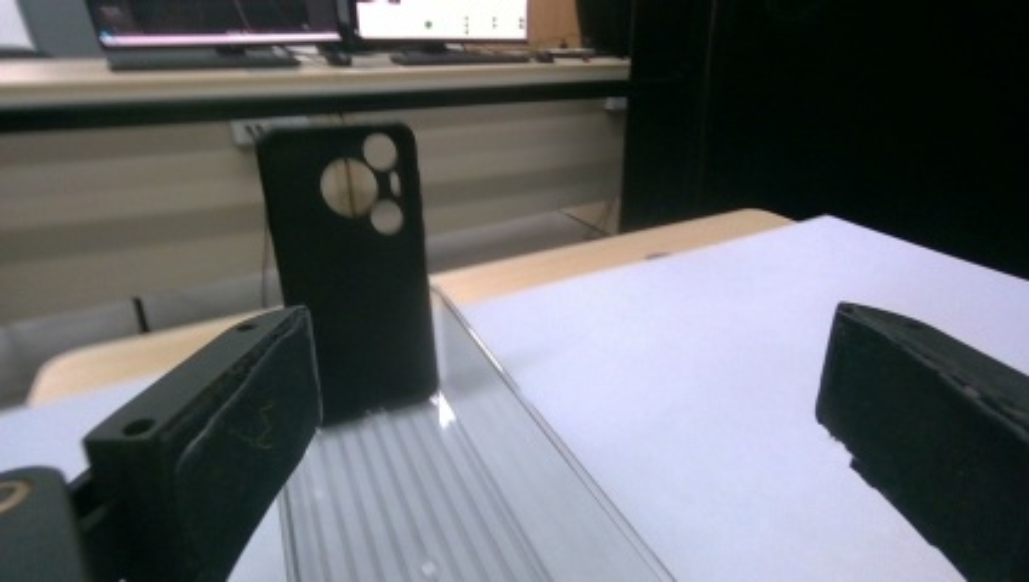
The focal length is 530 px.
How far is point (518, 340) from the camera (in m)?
0.39
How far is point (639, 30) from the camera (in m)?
1.36
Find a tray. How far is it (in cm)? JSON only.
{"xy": [413, 498], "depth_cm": 26.4}
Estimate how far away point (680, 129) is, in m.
1.51
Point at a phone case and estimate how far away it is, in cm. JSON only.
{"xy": [345, 284], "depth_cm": 28.9}
